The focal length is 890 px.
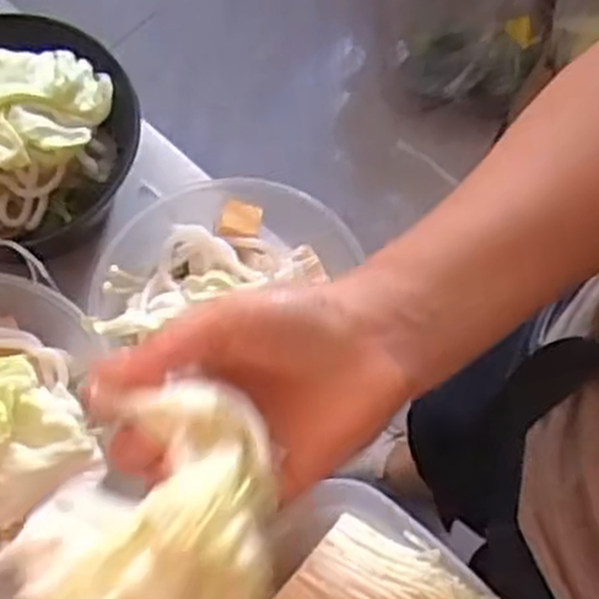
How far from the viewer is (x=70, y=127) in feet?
1.769

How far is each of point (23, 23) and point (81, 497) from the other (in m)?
0.370

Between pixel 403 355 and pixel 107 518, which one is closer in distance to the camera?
pixel 107 518

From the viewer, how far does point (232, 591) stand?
1.038 ft

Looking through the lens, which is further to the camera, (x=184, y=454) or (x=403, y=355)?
(x=403, y=355)

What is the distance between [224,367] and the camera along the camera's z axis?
1.159ft

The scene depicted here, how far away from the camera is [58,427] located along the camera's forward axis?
18.46 inches

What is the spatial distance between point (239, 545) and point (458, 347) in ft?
0.413

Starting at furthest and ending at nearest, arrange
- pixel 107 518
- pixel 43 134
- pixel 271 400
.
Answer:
pixel 43 134 → pixel 271 400 → pixel 107 518

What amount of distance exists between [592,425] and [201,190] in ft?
0.852

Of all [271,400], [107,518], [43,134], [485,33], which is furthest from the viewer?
[485,33]

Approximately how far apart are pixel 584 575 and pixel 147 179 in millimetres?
372

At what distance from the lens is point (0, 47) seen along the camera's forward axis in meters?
0.567

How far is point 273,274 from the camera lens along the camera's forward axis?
0.534m

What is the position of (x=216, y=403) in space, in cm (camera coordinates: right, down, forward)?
(-3.2, 3.9, 34.1)

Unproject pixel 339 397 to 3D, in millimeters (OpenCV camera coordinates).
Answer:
(16, 40, 365)

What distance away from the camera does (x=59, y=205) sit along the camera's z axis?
564 mm

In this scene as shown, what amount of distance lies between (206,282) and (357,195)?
133.5 cm

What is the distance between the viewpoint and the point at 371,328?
14.26 inches

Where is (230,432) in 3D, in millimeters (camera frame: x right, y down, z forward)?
(-26, 50, 339)

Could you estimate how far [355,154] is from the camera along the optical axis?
1755 mm

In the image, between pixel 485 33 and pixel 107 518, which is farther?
pixel 485 33

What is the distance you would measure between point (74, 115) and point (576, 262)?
0.311m
